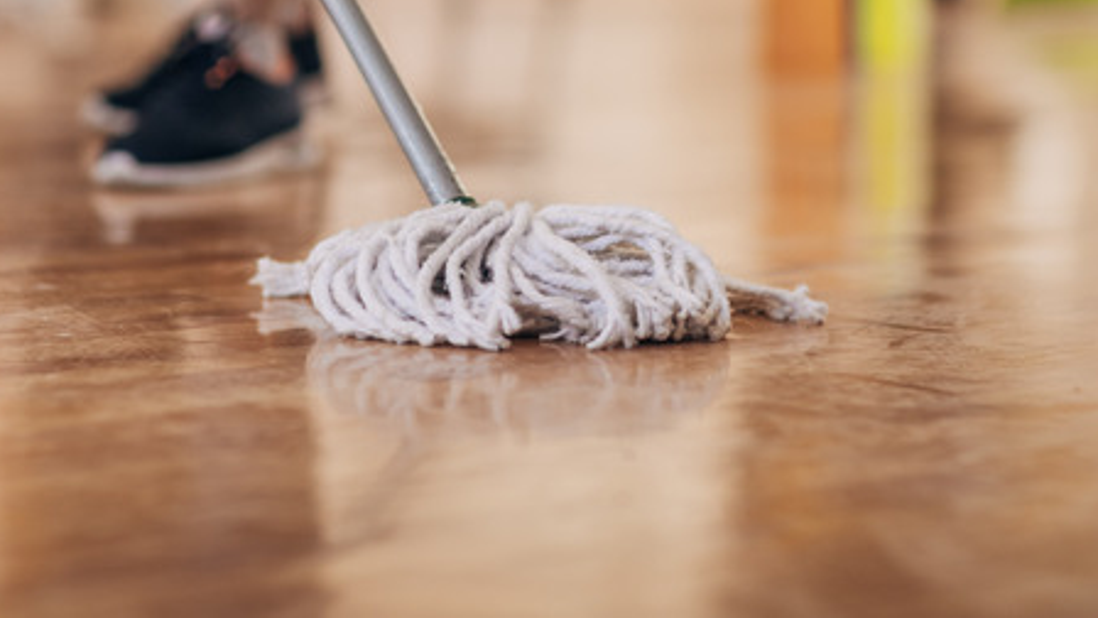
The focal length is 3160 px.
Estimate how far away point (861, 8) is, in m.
3.771
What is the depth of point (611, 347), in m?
2.075
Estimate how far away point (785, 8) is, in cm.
375.8
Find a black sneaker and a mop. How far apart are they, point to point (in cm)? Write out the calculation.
Black sneaker: pixel (187, 62), depth ≈ 266.7 cm
Mop: pixel (457, 234), depth ≈ 208.9 cm
Gap in the image plane ≈ 27.1 cm
Depth gap = 266.7 - 208.9 = 57.8 cm
Distance = √(gap in the image plane² + depth gap²) = √(27.1² + 57.8²) = 63.8 cm
